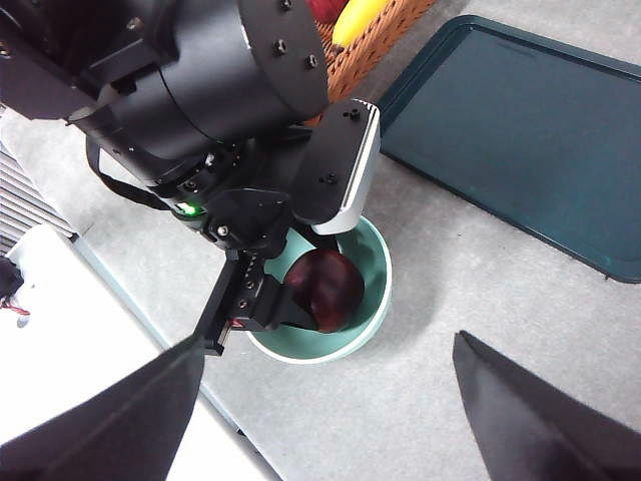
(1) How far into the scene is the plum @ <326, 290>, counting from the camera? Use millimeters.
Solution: I'd estimate 293 mm.
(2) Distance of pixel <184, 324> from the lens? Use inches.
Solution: Pixel <184, 324> sits about 16.2 in away.
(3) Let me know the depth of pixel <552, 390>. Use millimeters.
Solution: About 89 mm from the camera.
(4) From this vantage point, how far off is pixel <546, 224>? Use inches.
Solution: The depth is 13.1 in.
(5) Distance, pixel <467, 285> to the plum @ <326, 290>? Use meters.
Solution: Approximately 0.115 m.
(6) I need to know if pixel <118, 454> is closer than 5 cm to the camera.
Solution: nope
